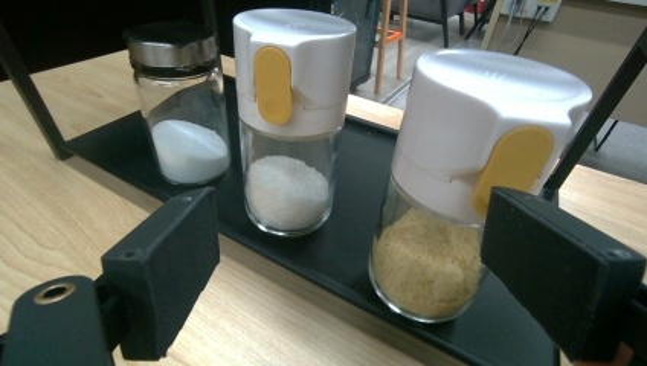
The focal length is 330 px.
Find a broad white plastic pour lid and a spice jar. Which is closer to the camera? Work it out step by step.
Broad white plastic pour lid: pixel (305, 38), depth ≈ 13.6 cm
Spice jar: pixel (174, 52), depth ≈ 19.6 cm
Compare the depths: 13.6 < 19.6
Answer: broad white plastic pour lid
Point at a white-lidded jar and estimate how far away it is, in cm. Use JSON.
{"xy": [498, 104], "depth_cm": 9.7}
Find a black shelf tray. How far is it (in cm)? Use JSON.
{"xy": [495, 336], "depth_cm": 17.6}
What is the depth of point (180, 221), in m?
0.075
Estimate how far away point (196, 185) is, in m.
0.257
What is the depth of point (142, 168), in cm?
26.9
